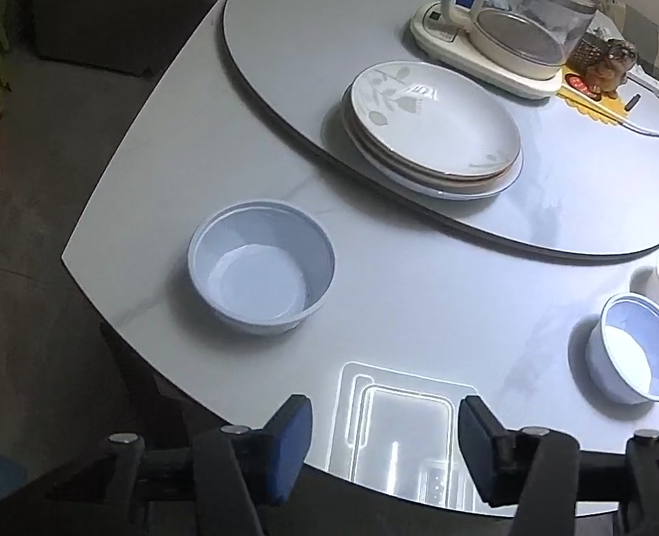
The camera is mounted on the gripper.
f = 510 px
Q: Compared with the pale blue bowl at column 260, row 268, is the round turntable at column 590, row 215 closer to the camera?
A: No
Q: How far from the camera would you say pixel column 517, row 414 is? No need to be exact.
A: 414mm
Q: Tell me how far into the scene pixel column 45, row 96 sits, measured from the camera. No need to be exact.
A: 1625mm
Q: Compared with pixel column 148, row 189, is pixel column 266, row 362 closer to the camera?
A: Yes
Q: Measure the straight-line distance from the round turntable at column 590, row 215 to pixel column 266, row 362. No need to be exact.
A: 419mm
Q: Give an estimate of the distance between pixel column 501, row 7 and the pale blue bowl at column 260, row 268. No need to be exact.
A: 466mm
Q: Estimate how far from the lens pixel column 503, row 191 is. No need to be exact.
A: 491mm
